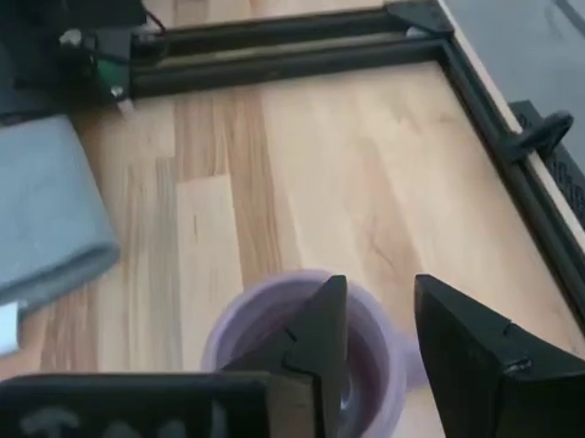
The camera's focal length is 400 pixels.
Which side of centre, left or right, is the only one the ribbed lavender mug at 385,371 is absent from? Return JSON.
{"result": "left"}
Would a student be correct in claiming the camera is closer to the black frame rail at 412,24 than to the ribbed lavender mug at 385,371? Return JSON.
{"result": "no"}
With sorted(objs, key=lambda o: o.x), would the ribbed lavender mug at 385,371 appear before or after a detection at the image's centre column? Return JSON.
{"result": "after"}
